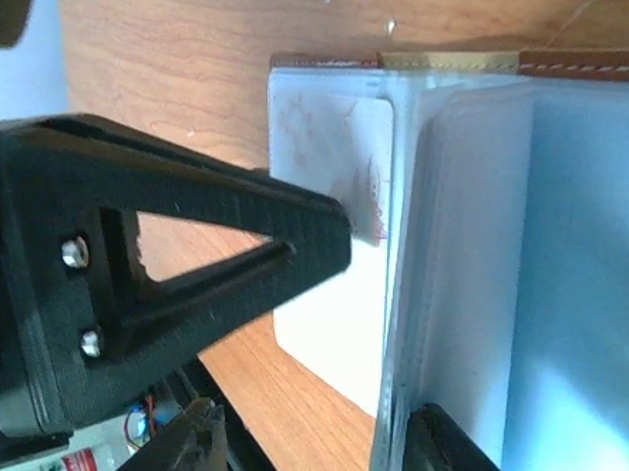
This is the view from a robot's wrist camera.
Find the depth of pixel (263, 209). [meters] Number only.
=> 0.129
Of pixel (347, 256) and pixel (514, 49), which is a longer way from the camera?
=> pixel (347, 256)
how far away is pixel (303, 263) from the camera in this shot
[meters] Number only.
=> 0.136
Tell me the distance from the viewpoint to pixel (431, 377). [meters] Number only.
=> 0.094
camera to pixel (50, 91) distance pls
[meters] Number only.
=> 0.616
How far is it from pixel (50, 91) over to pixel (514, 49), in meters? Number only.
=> 0.619
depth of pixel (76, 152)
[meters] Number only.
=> 0.111
